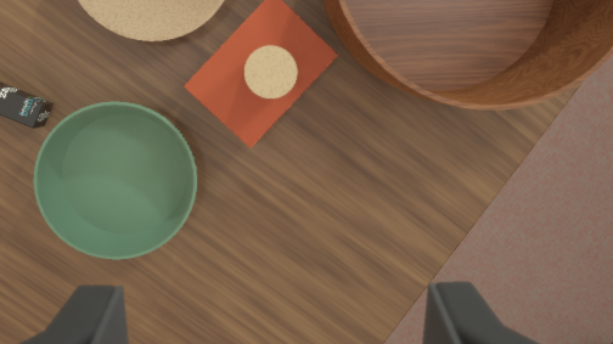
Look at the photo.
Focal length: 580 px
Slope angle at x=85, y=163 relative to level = 0°
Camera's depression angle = 79°
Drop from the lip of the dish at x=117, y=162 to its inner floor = 2.7 cm
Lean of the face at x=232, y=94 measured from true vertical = 90°
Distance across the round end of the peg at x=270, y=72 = 2.9 cm
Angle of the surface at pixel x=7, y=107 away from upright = 90°
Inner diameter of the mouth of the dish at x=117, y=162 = 10.1 cm
